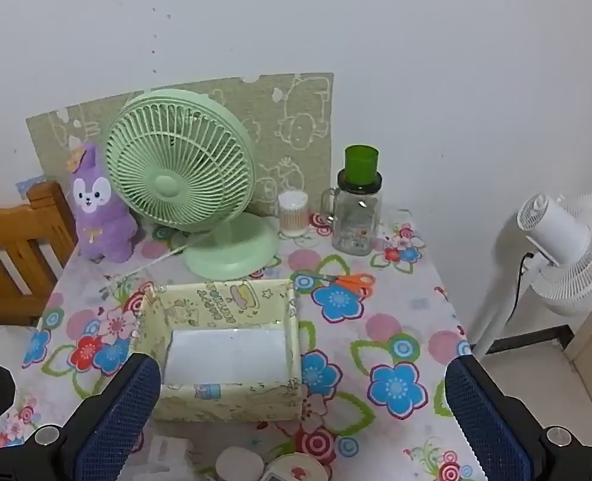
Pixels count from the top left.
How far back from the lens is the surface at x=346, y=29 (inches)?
Estimated at 20.9 inches.
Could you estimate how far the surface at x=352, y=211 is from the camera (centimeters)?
The depth is 58.2 centimeters.
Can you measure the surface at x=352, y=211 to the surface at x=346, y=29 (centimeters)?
30.7 centimeters
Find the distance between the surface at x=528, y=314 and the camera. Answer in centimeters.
Its depth is about 111.7 centimeters.
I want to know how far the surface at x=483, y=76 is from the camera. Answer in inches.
Roughly 22.9 inches.
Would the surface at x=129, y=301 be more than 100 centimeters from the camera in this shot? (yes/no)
No
